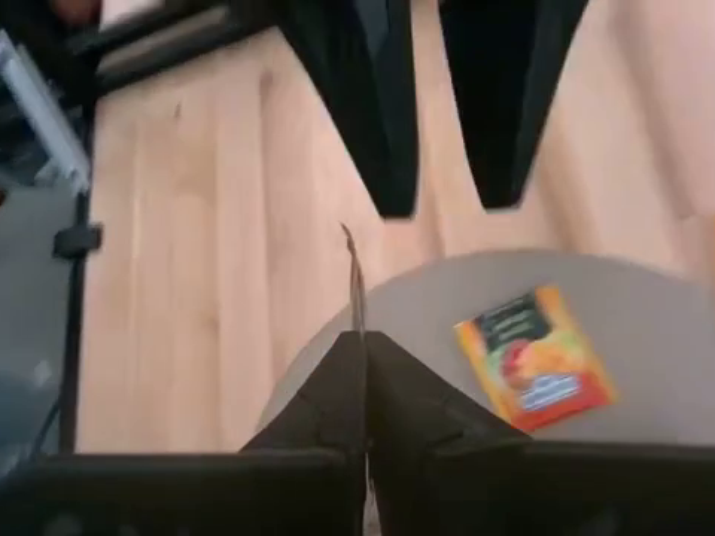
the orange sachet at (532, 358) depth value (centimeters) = 30.6
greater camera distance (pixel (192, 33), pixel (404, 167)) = pixel (192, 33)
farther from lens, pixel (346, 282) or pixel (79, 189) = pixel (79, 189)
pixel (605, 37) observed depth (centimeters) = 35.0
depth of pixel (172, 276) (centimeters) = 41.0
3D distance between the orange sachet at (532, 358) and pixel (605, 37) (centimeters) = 23.0
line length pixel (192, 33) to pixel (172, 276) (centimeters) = 24.2
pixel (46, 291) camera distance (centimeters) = 151.8
